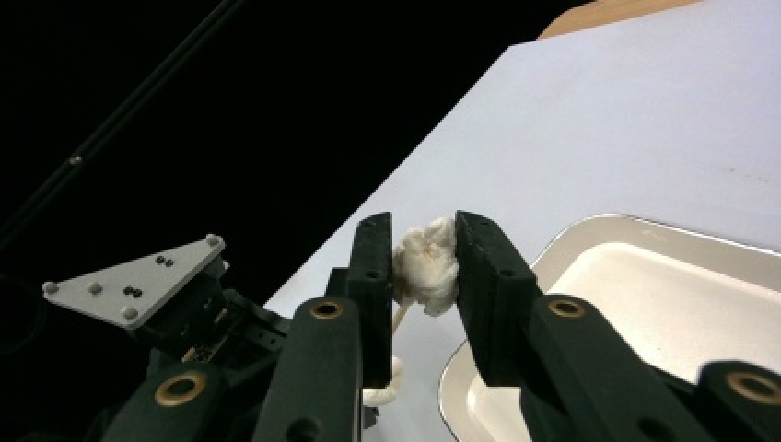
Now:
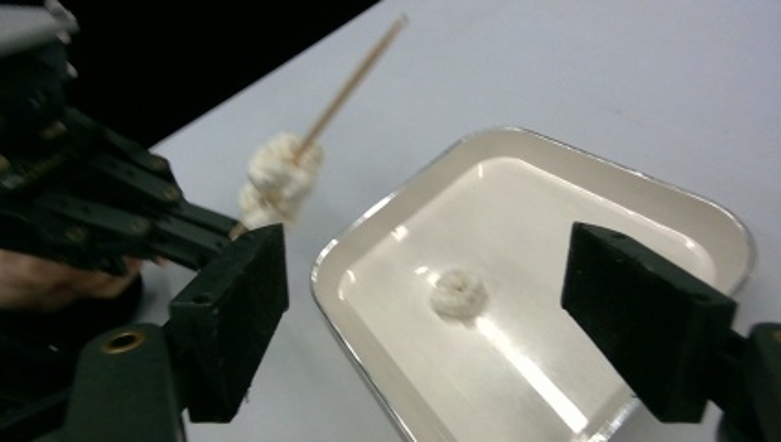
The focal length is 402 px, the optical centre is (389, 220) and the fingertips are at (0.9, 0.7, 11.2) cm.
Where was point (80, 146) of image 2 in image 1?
[237, 324]
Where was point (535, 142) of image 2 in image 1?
[636, 226]
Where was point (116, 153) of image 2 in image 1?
[262, 324]
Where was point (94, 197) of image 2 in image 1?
[249, 361]
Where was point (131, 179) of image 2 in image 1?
[272, 346]
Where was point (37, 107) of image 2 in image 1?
[207, 307]
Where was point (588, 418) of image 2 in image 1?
out of view
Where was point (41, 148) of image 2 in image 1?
[214, 333]
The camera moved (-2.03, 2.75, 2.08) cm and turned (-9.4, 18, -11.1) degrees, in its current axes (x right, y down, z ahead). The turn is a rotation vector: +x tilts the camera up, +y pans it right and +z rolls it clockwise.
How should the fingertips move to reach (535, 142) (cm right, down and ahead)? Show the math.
In image 1: (636, 226)
Lens distortion: small
Without the rotation = (636, 226) rotated by (9.4, -18, 11.1) degrees = (488, 193)
Parallax in y = 193 − 142 = 51 px
Pixels from centre = 193 − 220 = -27 px
Depth = (focal length × move down − pixels from centre × move ahead) ÷ parallax = (402 × 2.75 − (-27) × 2.08) ÷ 51 = (1105.5 − (-56.16)) ÷ 51 = 1161.66 ÷ 51 = 22.8 cm
Right of the camera = (x − centre x) × depth ÷ focal length = (535 − 389) × 22.8 ÷ 402 = 8.3 cm
Down from the camera = (y − centre y) × depth ÷ focal length = (142 − 220) × 22.8 ÷ 402 = -4.4 cm
Offset = (right, down, depth) − fingertips = (8.3, -4.4, 22.8) − (0.9, 0.7, 11.2) = (7.4, -5.1, 11.6) cm
Is that point where the fingertips would close? no
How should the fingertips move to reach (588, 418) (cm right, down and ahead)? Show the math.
In image 1: out of view, so can't triangulate
Depth by eye ≈ 14.1 cm
Right of the camera ≈ 7.1 cm
Down from the camera ≈ 7.1 cm
Offset = (right, down, depth) − fingertips = (7.1, 7.1, 14.1) − (0.9, 0.7, 11.2) = (6.2, 6.4, 2.9) cm
Is that point where the fingertips would close? no
